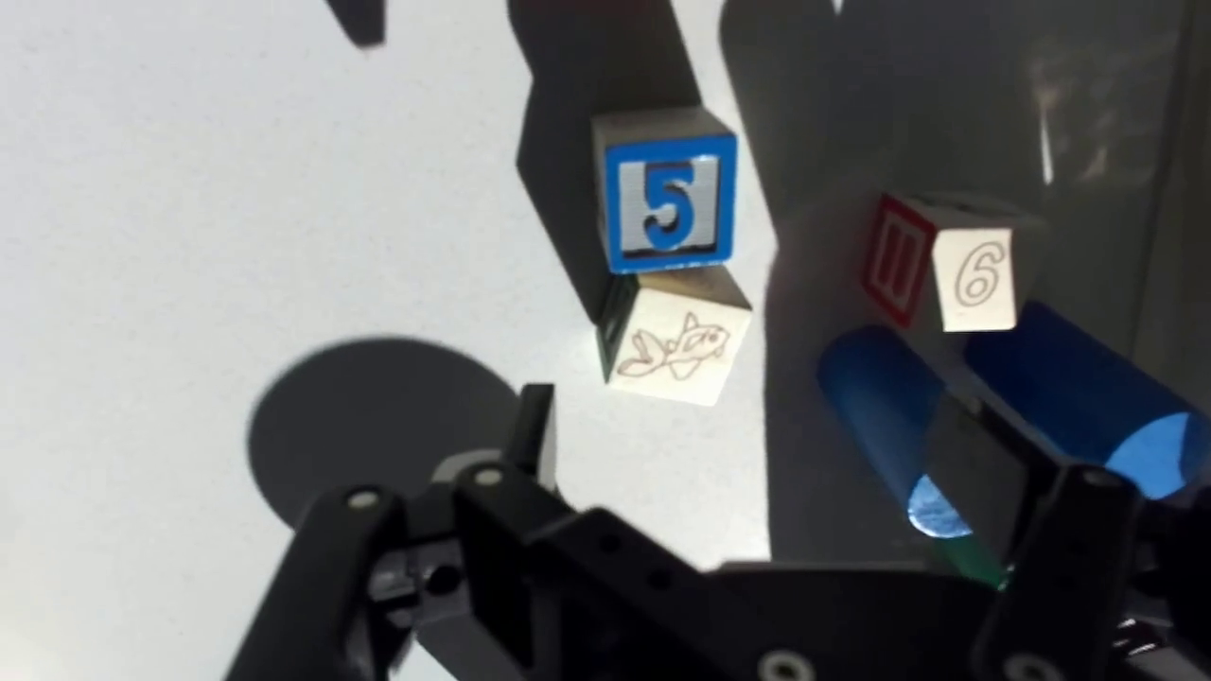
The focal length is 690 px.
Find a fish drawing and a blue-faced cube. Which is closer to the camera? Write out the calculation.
Fish drawing: pixel (683, 353), depth ≈ 17.4 cm
Blue-faced cube: pixel (662, 149), depth ≈ 14.7 cm
Comparison: 14.7 < 17.4
Closer: blue-faced cube
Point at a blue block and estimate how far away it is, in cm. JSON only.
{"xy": [1108, 414], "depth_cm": 17.3}
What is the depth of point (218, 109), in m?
0.161
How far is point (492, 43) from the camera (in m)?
0.161
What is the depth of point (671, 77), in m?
0.169
